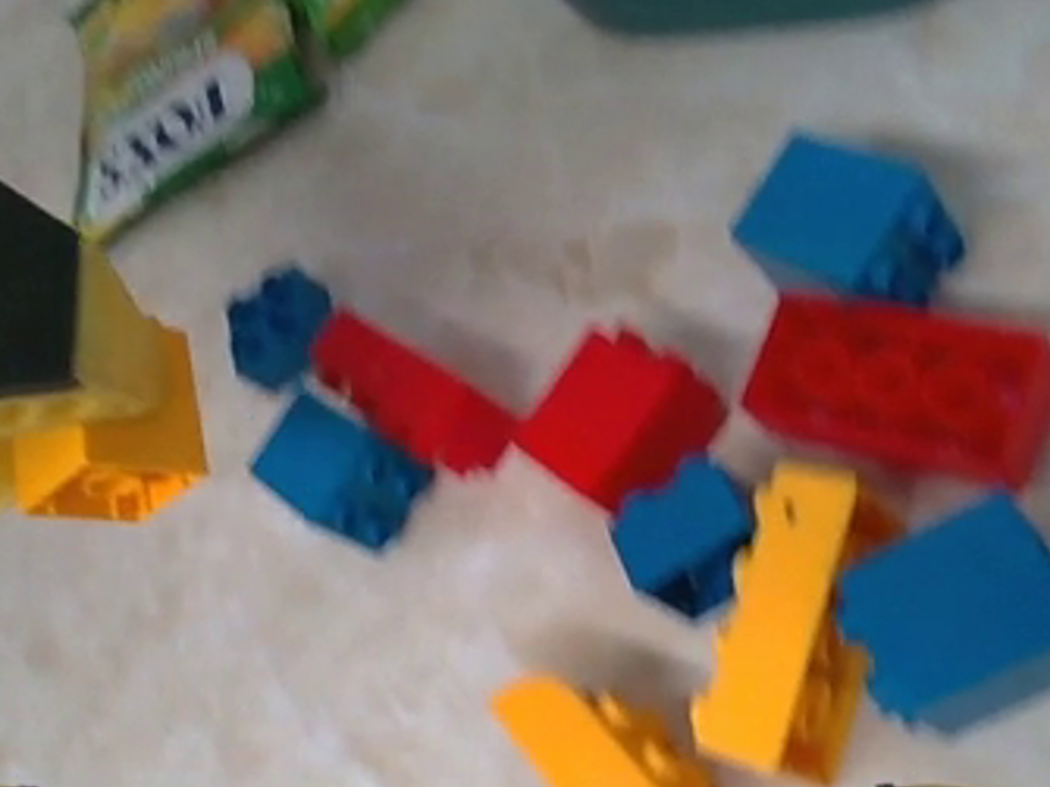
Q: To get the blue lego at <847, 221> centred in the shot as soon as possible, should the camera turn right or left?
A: right
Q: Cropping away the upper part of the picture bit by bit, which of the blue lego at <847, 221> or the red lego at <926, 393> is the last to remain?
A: the red lego
